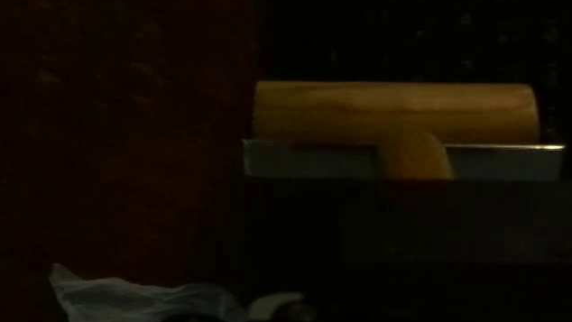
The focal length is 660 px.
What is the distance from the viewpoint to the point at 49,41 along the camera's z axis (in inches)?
12.16

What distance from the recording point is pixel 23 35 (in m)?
0.308

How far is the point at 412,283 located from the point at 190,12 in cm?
21.8

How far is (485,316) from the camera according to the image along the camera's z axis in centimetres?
12.3

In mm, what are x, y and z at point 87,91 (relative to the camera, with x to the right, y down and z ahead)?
(-91, -31, 313)

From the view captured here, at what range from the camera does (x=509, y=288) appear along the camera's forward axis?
0.122 m

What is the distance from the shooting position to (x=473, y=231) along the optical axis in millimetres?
134

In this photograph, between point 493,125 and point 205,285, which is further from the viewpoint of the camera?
point 205,285

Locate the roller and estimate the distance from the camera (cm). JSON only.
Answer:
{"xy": [395, 111], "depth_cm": 20.4}

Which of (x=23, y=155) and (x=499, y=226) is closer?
(x=499, y=226)

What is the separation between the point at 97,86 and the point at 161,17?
4.3 centimetres

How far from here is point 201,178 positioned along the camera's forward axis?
321 mm

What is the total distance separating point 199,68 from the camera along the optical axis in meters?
0.313

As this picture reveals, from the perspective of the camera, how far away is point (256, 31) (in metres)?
0.312

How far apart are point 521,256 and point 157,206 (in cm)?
22.5

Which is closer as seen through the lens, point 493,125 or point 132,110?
point 493,125

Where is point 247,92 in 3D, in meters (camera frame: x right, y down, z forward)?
(-0.018, -0.032, 0.315)
